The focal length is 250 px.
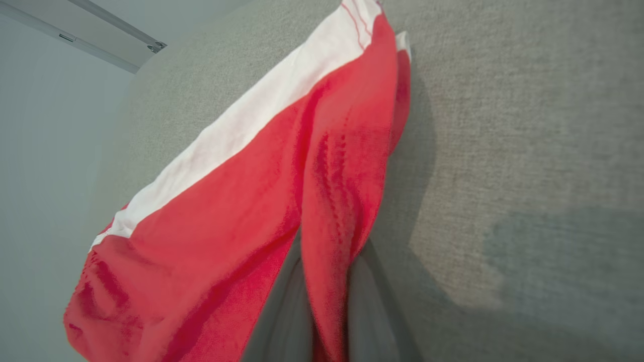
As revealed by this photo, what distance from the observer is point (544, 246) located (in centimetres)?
6.3

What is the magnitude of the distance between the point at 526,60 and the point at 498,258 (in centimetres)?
6.0

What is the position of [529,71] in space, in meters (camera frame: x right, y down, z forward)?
(0.062, -0.032, 0.073)

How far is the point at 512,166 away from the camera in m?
0.071

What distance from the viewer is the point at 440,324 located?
75 mm

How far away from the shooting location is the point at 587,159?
0.061 meters

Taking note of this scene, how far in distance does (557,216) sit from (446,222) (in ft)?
0.090

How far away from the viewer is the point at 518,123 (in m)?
0.072

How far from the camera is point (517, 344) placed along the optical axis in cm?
6.3

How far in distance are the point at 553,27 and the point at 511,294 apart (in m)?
0.078

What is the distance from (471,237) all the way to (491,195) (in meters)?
0.014

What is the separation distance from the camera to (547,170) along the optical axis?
0.215ft

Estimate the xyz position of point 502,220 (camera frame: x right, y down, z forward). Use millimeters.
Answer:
(51, 12, 70)

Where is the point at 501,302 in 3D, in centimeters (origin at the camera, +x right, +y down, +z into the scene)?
(4.9, 3.4, 6.7)

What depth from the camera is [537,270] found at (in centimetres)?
6.4

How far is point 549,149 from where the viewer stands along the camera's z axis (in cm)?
6.6

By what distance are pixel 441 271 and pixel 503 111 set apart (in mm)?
53

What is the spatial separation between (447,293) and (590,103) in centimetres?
6.5
